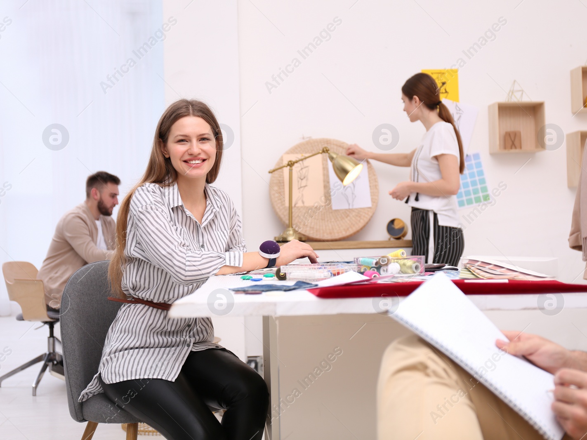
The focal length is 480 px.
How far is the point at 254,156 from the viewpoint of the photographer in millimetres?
3008

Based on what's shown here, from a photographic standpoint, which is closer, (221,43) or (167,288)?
(167,288)

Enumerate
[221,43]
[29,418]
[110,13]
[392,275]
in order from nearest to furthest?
[392,275] < [29,418] < [221,43] < [110,13]

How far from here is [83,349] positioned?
1279 millimetres

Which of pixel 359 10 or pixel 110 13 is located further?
pixel 110 13

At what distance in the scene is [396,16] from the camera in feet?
10.2

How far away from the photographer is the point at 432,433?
0.66m

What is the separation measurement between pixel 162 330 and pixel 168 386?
0.17 metres

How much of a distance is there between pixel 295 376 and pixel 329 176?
1983 mm

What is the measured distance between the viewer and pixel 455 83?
314 centimetres

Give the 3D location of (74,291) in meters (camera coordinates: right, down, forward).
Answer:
(-0.58, 0.19, 1.29)

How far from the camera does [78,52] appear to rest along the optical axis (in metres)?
4.29

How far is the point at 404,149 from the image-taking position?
10.2 feet

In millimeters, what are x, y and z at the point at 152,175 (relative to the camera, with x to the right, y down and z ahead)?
(-424, -134, 1456)

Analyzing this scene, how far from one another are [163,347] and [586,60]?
3.32 meters

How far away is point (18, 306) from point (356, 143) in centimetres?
372

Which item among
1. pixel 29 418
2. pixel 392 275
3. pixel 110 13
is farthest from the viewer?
pixel 110 13

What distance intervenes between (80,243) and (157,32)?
4.83 ft

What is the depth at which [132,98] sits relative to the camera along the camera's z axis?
4273 millimetres

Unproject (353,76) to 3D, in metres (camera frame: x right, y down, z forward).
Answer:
(0.39, -0.93, 3.09)

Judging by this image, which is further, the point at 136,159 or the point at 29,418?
the point at 136,159

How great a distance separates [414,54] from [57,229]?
8.13 feet

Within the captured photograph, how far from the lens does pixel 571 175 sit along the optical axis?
10.3ft
